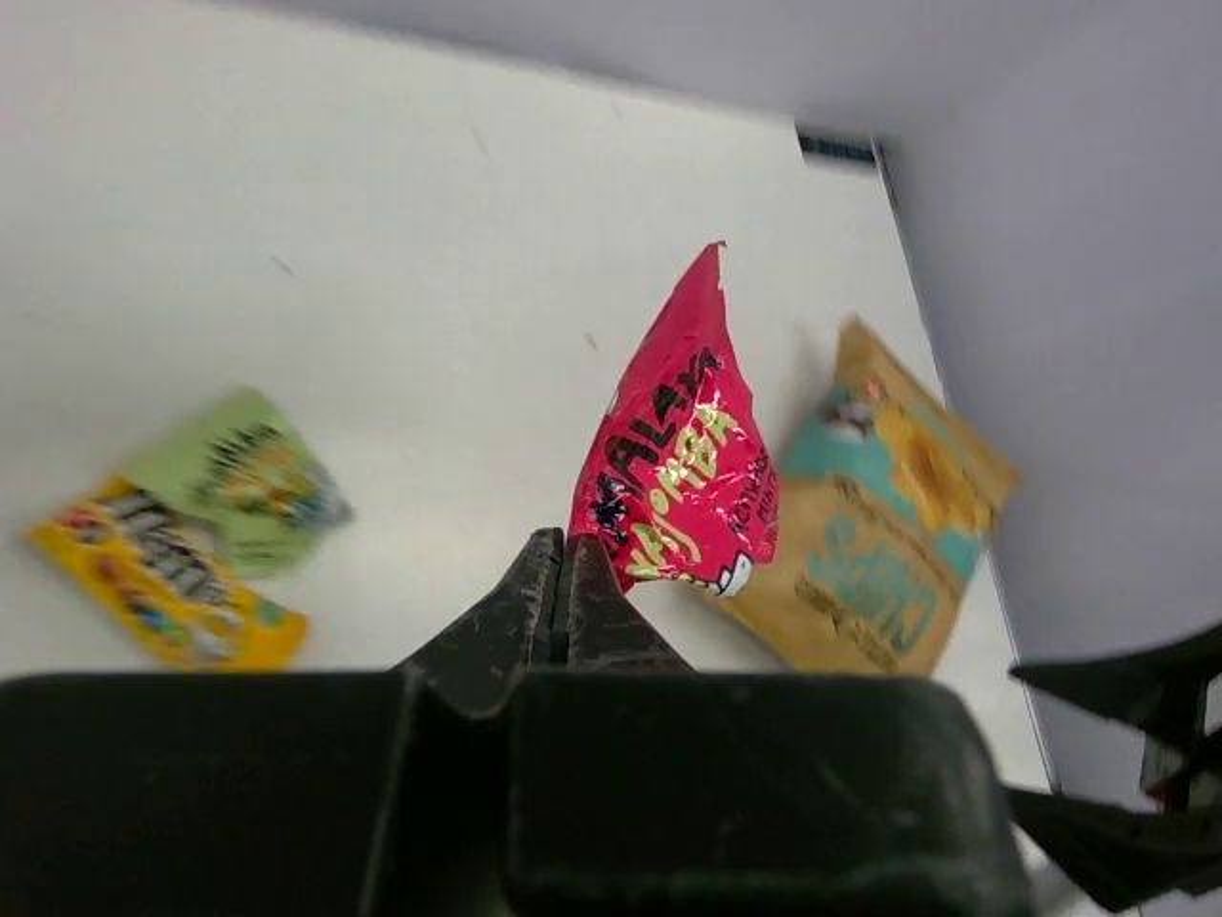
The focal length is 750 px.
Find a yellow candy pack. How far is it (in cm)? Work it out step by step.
Position in the image: (117, 539)
Edge pixels: (131, 632), (199, 547)
Size in pixels = √((199 - 131)² + (632 - 547)²) = 109 px
True size ≈ 4.9 cm
Distance = focal length × true size / size in pixels = 750 × 4.9 / 109 = 33.7 cm
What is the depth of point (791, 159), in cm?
69.0
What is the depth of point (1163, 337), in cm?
61.3
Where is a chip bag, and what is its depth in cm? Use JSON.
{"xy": [676, 486], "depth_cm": 15.3}
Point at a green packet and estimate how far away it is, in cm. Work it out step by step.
Position in the image: (235, 469)
Edge pixels: (184, 425), (304, 555)
Size in pixels = √((304 - 184)² + (555 - 425)²) = 177 px
True size ≈ 8.8 cm
Distance = focal length × true size / size in pixels = 750 × 8.8 / 177 = 37.3 cm
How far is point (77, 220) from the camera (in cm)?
38.7
